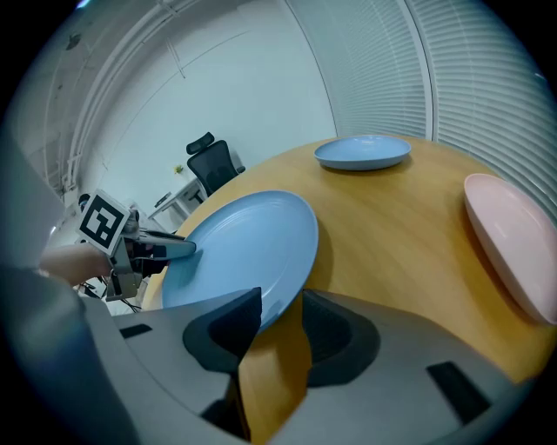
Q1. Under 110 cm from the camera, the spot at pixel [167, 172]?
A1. No

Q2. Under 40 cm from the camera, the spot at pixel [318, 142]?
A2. No

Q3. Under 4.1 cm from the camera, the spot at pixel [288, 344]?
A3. No

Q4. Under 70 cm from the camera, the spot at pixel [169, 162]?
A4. No

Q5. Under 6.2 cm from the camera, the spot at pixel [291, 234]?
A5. No

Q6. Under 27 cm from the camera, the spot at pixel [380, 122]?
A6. No

